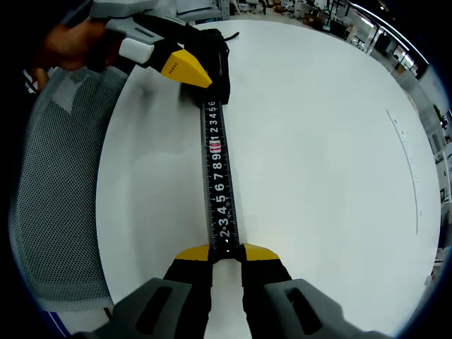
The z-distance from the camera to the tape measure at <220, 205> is 12.0 cm.
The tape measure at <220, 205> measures 2.3 cm across.
